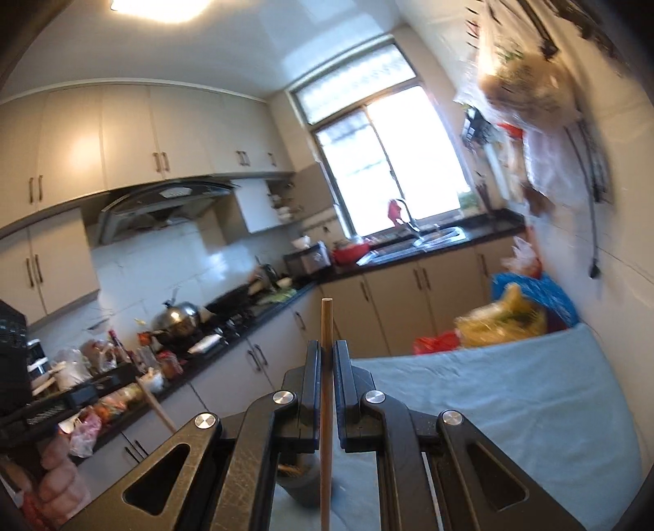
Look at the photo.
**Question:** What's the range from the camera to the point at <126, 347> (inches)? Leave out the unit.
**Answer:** 41.8

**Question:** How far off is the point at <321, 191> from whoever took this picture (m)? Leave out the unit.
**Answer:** 2.119

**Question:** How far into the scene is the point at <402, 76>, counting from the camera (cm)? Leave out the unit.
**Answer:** 152.9

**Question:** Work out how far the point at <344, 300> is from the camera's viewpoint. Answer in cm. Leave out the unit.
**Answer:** 175.9

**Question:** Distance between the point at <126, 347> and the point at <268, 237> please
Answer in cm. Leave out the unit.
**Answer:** 156.4

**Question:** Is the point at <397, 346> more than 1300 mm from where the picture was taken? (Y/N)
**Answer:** Y

